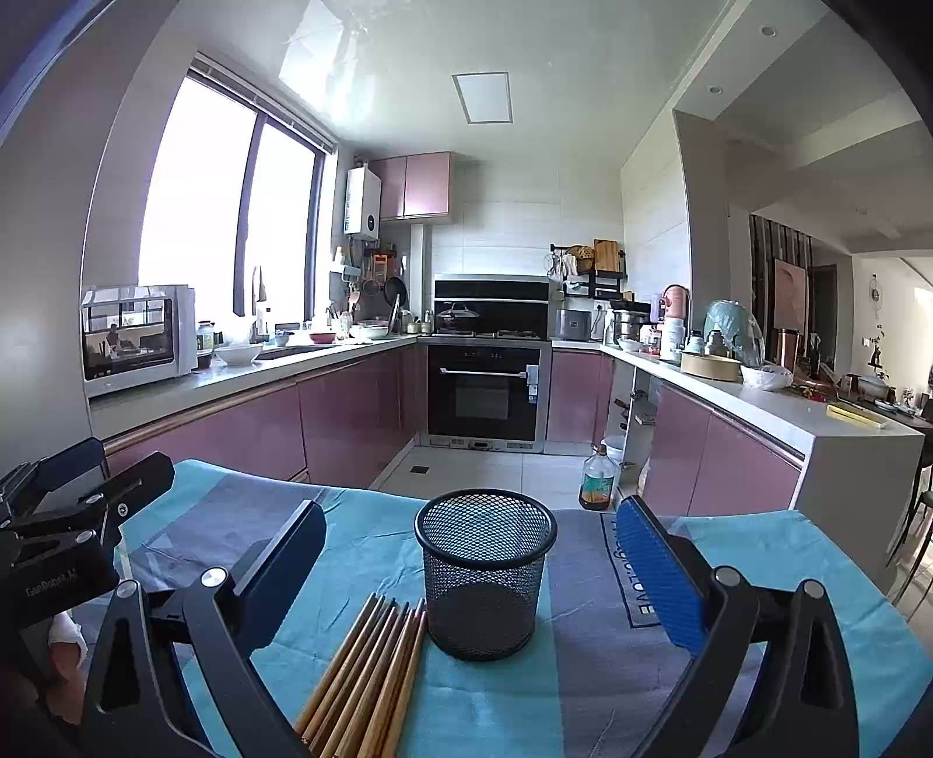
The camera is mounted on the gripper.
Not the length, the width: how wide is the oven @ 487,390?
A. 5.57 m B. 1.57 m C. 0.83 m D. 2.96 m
C.
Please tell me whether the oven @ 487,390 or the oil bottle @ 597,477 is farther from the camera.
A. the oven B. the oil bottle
A.
